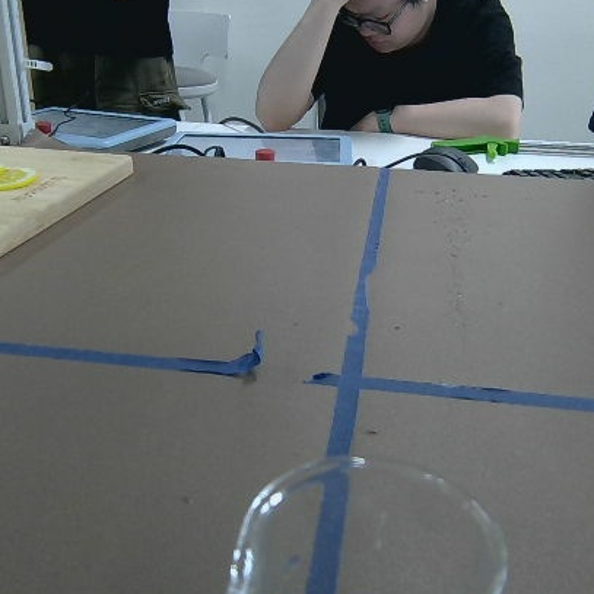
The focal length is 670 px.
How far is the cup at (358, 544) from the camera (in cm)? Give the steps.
Physical span ≈ 8.8 cm
Edge pixels: (237, 544), (504, 544)
Span in the image = 504 − 237 = 267 px
Depth = focal length × physical span ÷ span in the image = 670 × 8.8 ÷ 267 = 22.1 cm
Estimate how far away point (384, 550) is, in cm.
22.1
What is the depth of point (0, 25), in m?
0.643
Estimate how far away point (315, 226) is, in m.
0.514
